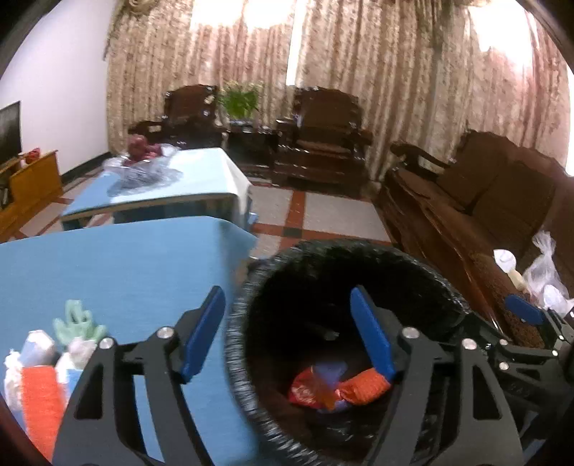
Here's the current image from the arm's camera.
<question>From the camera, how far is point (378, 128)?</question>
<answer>88.0 in.</answer>
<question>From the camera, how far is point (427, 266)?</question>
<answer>12.2 in.</answer>
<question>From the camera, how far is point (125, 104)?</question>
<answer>87.9 in.</answer>
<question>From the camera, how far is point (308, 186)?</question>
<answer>77.5 in.</answer>
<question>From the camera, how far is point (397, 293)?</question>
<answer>13.3 in.</answer>
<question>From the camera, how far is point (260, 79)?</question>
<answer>81.4 in.</answer>
